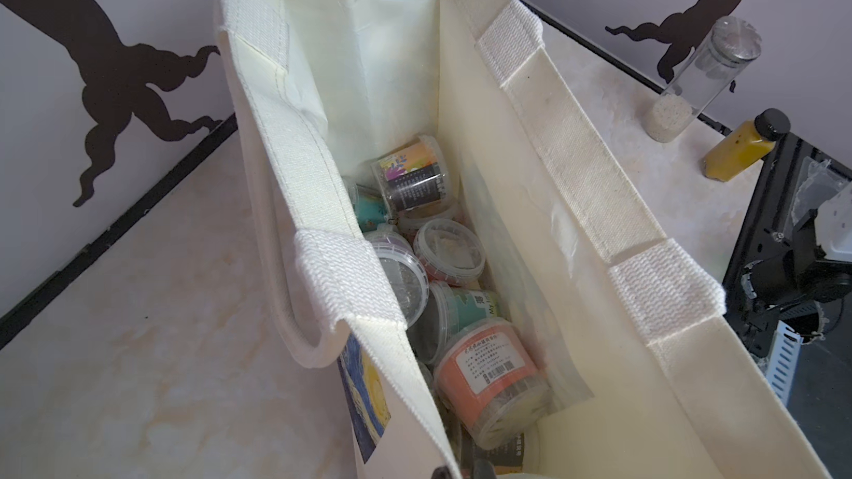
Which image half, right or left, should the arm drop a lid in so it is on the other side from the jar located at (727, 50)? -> left
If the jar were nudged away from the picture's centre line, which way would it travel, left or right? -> right
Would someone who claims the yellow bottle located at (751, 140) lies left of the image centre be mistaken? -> yes
